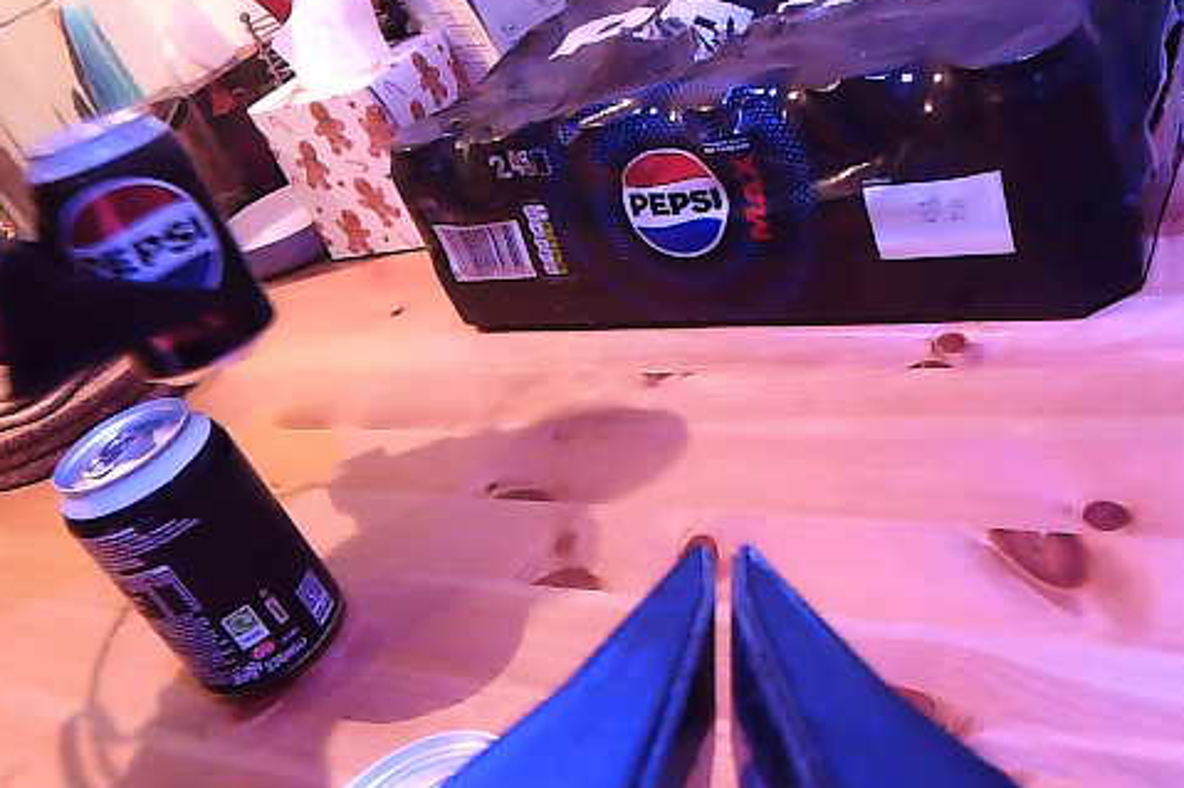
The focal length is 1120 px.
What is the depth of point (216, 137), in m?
0.934
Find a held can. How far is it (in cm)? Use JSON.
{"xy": [144, 243], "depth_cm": 47.3}
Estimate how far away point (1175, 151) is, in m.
0.547
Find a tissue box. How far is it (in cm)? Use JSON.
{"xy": [349, 95], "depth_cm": 73.8}
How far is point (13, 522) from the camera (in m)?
0.674
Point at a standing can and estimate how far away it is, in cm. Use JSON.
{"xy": [196, 544], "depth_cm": 42.4}
